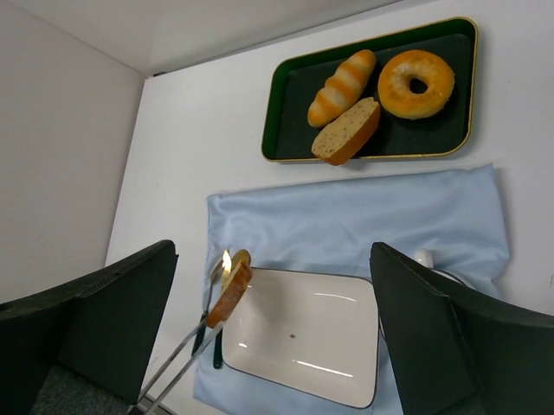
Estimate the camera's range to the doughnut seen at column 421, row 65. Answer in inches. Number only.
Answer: 16.4
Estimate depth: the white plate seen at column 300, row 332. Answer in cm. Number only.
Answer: 47.6
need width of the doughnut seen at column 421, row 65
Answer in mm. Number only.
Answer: 91
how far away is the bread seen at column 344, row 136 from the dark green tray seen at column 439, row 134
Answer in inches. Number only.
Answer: 4.6
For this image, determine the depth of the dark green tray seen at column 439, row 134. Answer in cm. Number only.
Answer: 42.2
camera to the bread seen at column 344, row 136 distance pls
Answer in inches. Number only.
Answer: 17.7
